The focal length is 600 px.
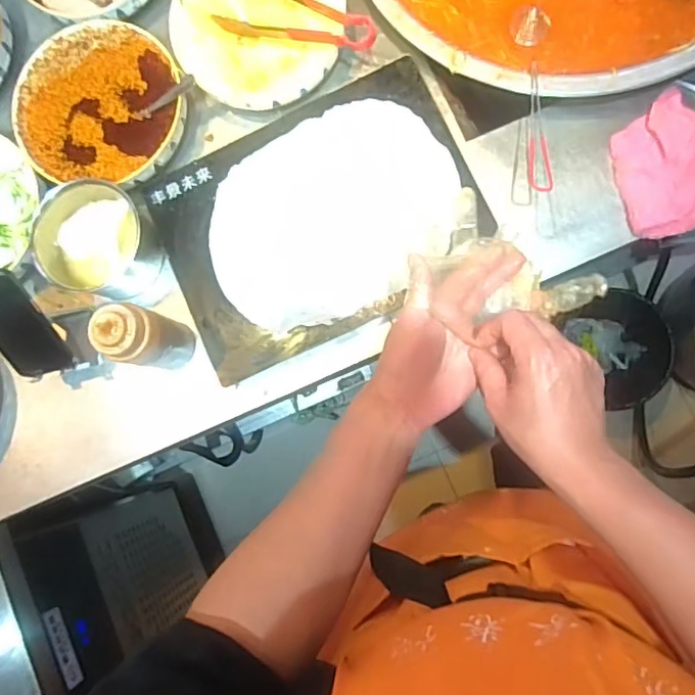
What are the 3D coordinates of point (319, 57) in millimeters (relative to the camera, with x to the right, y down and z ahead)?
(-36, -366, 756)

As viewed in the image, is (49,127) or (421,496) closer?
(49,127)

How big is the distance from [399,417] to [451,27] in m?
0.532

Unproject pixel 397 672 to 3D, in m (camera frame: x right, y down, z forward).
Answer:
(0.028, 0.182, 0.334)

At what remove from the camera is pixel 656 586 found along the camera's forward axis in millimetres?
391

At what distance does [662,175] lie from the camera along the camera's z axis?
722 mm

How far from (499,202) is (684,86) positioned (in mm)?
269

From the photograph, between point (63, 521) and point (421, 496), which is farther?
point (421, 496)

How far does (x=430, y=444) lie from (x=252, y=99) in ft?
3.235

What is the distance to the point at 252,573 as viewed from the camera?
437mm

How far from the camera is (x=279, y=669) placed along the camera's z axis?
0.416 meters

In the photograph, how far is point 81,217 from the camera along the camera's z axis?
781mm

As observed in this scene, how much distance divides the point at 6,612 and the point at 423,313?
27.08 inches

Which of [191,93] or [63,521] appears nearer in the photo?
[191,93]

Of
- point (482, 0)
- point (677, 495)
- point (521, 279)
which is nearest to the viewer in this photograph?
point (521, 279)

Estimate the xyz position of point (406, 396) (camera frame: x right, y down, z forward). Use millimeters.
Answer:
(48, 40, 490)

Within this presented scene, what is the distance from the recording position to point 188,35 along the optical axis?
0.790m

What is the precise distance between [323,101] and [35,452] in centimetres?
60.3

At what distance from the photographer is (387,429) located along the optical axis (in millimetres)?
484

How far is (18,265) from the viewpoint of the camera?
30.74 inches

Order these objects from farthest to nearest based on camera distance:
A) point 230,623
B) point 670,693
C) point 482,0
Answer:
point 482,0
point 230,623
point 670,693

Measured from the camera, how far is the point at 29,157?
30.79 inches

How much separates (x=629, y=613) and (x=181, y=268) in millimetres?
623
